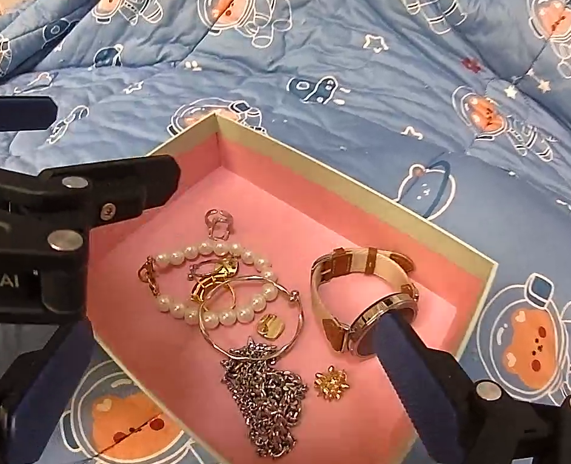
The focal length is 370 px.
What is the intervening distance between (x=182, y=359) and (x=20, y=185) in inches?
5.31

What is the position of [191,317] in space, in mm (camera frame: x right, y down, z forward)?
(-49, 46, 191)

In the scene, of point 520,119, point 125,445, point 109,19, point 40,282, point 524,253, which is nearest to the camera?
point 40,282

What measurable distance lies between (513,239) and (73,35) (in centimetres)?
49.9

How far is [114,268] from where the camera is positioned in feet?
0.687

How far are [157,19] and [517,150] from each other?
39.7 centimetres

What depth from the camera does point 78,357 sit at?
89mm

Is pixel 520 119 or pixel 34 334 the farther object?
pixel 520 119

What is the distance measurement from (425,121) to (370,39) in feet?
0.371

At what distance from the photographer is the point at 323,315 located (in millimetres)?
180

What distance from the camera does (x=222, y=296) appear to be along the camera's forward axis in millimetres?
204

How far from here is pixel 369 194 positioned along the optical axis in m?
0.198

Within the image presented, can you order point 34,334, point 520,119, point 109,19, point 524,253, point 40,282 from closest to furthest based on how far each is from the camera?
point 40,282
point 34,334
point 524,253
point 520,119
point 109,19

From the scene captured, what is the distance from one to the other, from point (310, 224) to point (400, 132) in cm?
14.0

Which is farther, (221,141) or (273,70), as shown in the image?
(273,70)

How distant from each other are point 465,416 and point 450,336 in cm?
11.7

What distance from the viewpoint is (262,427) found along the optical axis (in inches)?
6.31

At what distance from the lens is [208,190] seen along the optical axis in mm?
254

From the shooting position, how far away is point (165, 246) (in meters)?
0.223

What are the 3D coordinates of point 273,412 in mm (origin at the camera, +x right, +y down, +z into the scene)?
(-4, 87, 164)

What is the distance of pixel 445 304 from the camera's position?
20.6cm

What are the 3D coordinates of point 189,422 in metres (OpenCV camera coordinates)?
(-0.044, 0.094, 0.161)

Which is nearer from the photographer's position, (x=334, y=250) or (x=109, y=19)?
(x=334, y=250)
